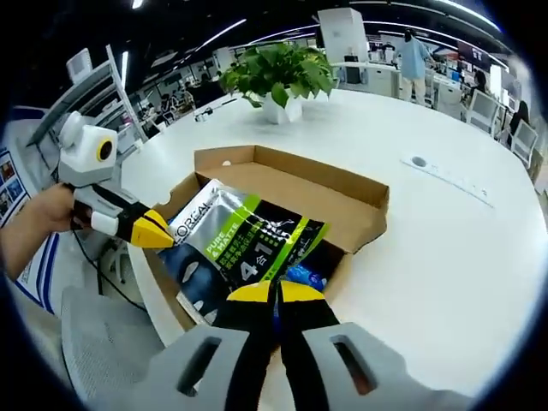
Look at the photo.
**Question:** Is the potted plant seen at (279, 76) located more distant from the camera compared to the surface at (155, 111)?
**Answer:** no

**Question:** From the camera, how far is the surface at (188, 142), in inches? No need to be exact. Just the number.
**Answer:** 29

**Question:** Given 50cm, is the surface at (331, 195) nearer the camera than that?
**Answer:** yes

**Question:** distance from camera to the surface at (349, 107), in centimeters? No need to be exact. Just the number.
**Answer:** 61

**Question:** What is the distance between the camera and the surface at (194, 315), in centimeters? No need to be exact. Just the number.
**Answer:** 15

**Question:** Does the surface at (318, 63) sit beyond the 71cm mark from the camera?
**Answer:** no

